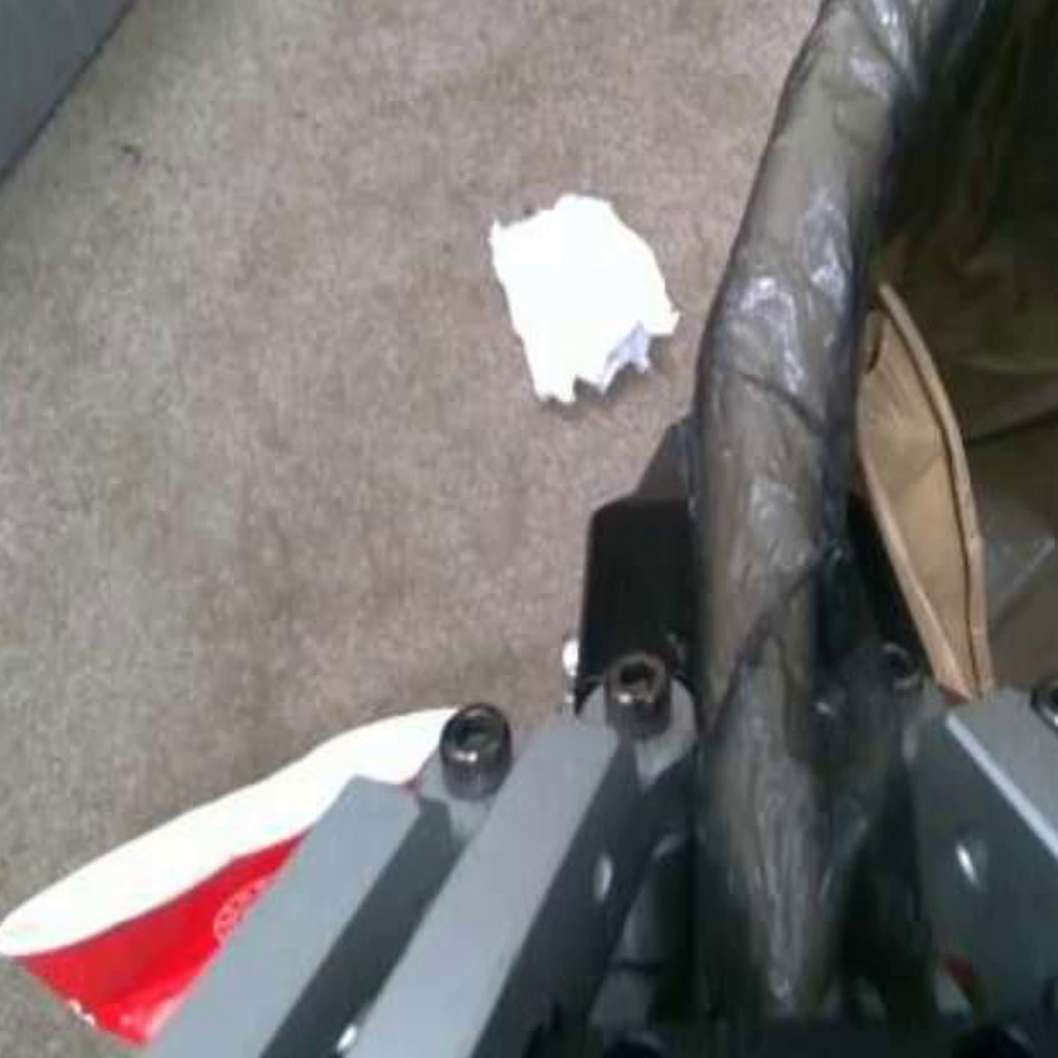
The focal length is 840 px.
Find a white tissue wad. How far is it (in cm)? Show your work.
Pixel: (585, 286)
Edges: (548, 209), (614, 372)
Apparent size = √((614 - 548)² + (372 - 209)²) = 176 px
Physical size ≈ 10.4 cm
Depth = focal length · physical size / apparent size = 840 · 10.4 / 176 = 49.6 cm
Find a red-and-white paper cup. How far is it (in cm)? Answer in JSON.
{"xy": [117, 935], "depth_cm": 29.6}
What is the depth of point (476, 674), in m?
0.426
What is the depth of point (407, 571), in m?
0.441
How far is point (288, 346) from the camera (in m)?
0.480
